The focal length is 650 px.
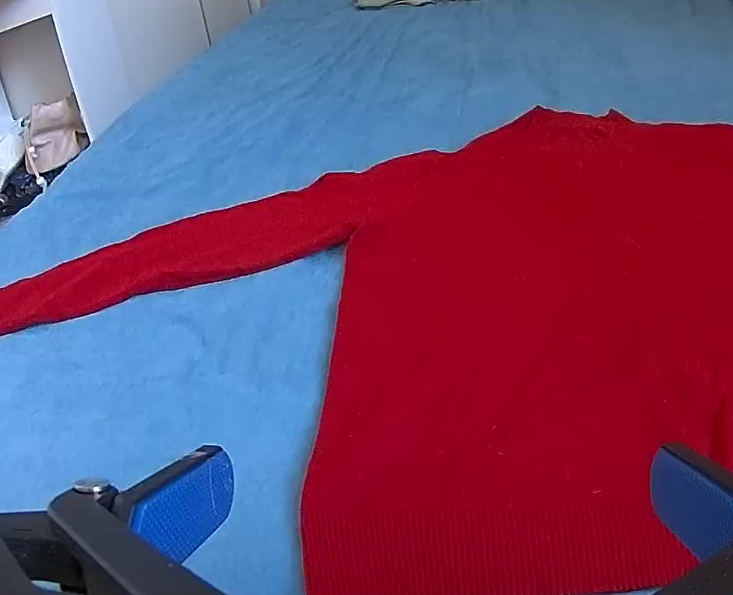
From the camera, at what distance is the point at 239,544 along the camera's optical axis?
0.31m

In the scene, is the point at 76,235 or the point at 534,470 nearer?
the point at 534,470

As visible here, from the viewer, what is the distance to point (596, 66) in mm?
839

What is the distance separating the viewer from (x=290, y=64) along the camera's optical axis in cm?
103.4

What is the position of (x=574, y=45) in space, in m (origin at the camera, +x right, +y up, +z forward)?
(0.319, 0.400, 0.936)

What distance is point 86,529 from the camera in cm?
8.6

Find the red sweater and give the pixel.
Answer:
(581,309)

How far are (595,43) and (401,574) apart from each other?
909mm

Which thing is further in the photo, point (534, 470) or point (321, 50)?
point (321, 50)

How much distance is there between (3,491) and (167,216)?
0.35 meters

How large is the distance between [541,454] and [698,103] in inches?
23.17

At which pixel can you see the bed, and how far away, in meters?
[203, 109], 0.907 meters

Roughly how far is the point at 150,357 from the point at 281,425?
0.14 meters

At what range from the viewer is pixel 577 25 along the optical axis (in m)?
1.03

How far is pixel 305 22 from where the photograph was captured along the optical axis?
1.28m

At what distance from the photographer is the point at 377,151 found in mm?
694

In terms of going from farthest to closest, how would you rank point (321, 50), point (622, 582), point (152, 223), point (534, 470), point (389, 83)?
point (321, 50) > point (389, 83) > point (152, 223) > point (534, 470) > point (622, 582)

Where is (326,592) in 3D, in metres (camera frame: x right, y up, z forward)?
(-0.020, -0.131, 0.271)

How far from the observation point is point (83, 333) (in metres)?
0.50
